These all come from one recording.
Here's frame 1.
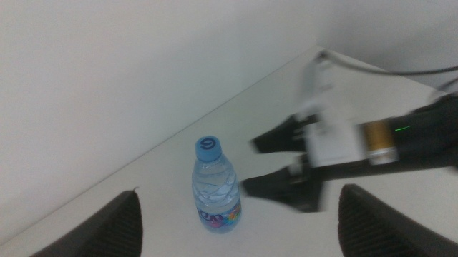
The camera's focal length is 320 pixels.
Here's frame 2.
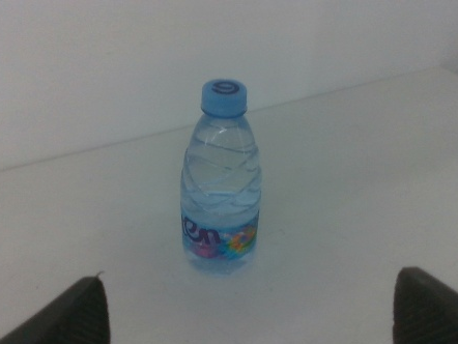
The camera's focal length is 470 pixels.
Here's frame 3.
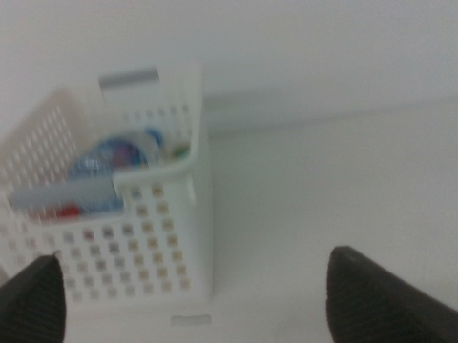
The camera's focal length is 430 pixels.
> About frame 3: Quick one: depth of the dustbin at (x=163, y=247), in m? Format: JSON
{"estimate_m": 0.320}
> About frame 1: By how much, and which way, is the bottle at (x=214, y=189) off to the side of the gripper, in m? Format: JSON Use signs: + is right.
{"right_m": -0.021}
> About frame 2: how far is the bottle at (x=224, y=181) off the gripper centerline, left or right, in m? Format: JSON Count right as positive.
{"right_m": -0.011}
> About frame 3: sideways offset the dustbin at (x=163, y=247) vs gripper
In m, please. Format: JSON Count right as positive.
{"right_m": -0.017}
